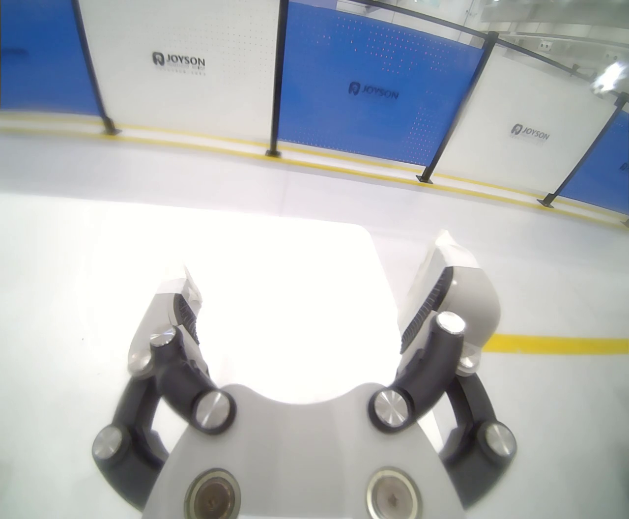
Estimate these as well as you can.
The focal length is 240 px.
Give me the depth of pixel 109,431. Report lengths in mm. It's 66 millimeters away.
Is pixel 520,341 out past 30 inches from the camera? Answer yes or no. yes
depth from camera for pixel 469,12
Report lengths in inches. It's 56.4 inches away.
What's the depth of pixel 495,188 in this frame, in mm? Its depth is about 2288 millimeters.
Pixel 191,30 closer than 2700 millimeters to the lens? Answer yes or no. yes
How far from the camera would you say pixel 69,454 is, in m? 0.180 meters, roughly.
